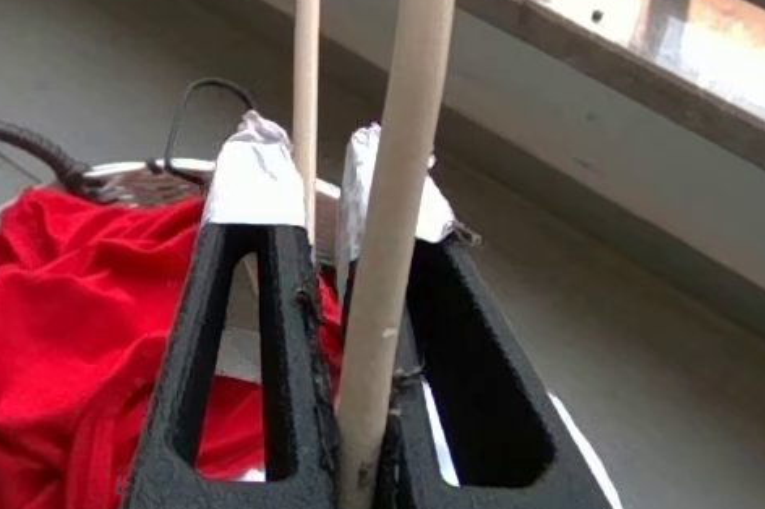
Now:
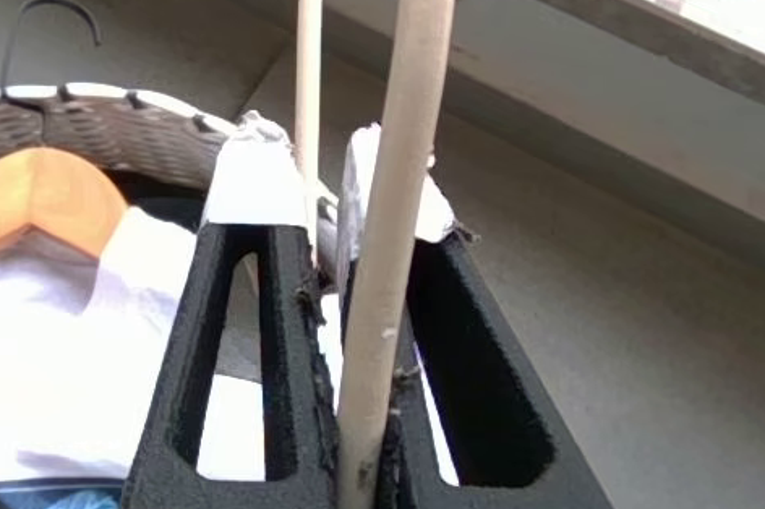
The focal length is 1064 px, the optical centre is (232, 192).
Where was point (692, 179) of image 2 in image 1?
out of view
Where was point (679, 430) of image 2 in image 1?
out of view
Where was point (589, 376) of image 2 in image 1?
[696, 501]
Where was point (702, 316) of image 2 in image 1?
out of view
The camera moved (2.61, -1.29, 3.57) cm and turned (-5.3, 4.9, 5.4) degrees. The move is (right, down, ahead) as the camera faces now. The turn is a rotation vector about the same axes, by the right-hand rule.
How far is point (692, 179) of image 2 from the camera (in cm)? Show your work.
In image 1: out of view, so can't triangulate
Depth by eye: about 72.7 cm
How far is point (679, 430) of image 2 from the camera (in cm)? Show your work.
In image 1: out of view, so can't triangulate
Depth by eye: about 76.0 cm
